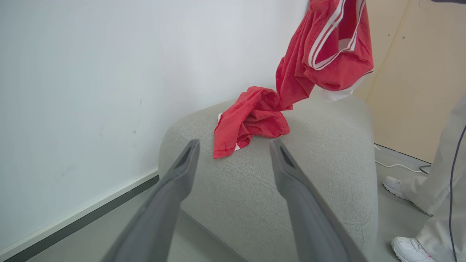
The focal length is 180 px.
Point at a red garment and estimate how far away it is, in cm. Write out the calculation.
Location: (253, 117)
Endpoints: (214, 130), (280, 106)
Apparent span = √((280 - 214)² + (130 - 106)²) = 70 px
True span ≈ 17.4 cm
Depth = focal length × true span / apparent span = 180 × 17.4 / 70 = 44.7 cm
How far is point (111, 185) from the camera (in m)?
0.542
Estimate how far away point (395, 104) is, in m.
1.231
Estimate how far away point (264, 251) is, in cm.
37.2
